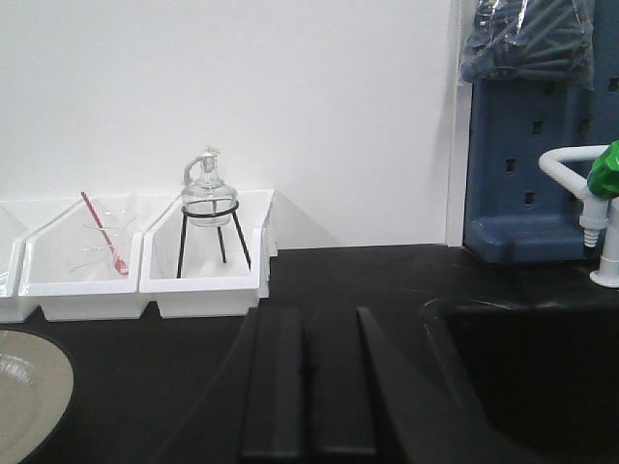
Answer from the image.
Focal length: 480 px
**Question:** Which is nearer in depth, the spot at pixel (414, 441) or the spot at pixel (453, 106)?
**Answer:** The spot at pixel (414, 441).

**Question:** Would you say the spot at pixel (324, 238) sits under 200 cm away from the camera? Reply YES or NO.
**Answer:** YES.

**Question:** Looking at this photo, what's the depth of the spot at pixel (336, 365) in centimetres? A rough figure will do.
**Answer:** 9 cm.

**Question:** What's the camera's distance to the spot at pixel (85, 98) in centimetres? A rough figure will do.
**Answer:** 76 cm.

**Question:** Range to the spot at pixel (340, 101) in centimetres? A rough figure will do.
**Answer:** 75 cm.

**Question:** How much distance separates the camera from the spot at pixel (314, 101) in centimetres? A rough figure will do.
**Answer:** 75 cm.

